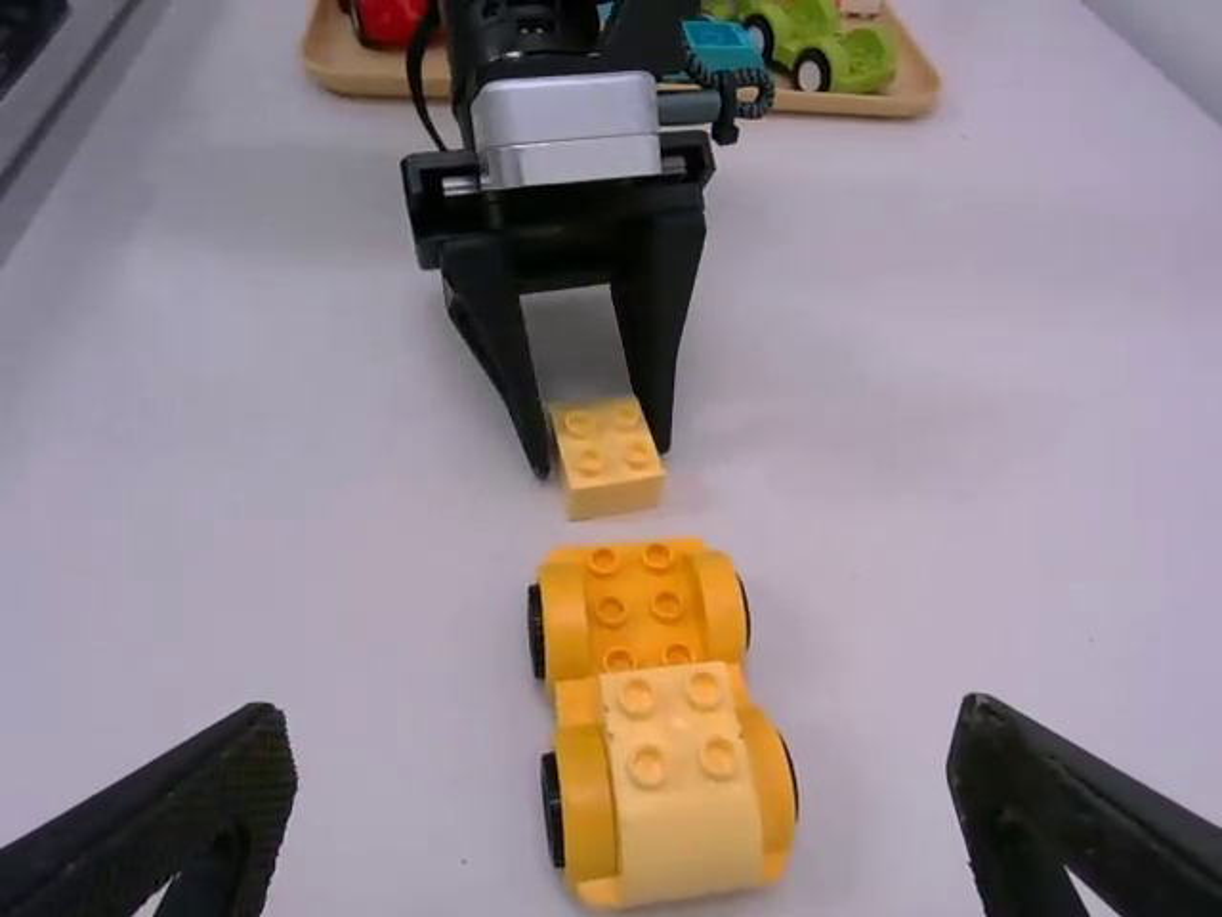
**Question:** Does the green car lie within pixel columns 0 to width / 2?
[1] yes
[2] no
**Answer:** [2]

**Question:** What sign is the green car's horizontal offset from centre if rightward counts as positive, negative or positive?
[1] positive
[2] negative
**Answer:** [1]

